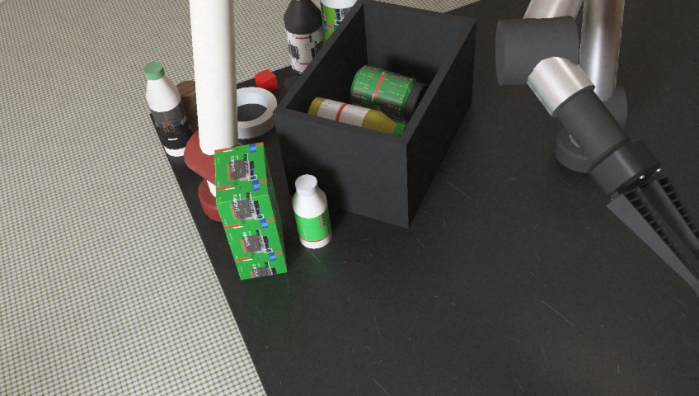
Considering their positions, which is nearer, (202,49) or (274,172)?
(202,49)

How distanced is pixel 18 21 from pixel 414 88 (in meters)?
2.235

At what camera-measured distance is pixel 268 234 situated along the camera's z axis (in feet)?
3.137

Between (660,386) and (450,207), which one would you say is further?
(450,207)

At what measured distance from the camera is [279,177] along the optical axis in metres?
1.151

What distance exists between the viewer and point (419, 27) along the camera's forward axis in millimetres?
1150

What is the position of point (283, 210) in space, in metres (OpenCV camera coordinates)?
(-0.102, 0.020, 1.102)

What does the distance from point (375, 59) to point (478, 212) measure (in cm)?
34.4

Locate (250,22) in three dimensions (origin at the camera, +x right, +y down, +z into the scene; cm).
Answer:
(-36.6, -64.6, 263.9)

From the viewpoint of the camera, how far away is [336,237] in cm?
105.9

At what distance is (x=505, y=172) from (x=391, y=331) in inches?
13.19

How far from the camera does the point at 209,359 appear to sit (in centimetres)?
170.2

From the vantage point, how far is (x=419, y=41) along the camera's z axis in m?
1.170

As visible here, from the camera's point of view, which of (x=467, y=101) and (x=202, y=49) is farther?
(x=467, y=101)

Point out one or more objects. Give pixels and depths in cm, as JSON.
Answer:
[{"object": "bottle", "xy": [166, 110], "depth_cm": 113.0}, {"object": "cube", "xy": [266, 80], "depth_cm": 127.7}]

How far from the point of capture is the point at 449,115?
1111mm

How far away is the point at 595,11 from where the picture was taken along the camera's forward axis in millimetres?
977

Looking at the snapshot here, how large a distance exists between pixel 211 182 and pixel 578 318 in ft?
1.780
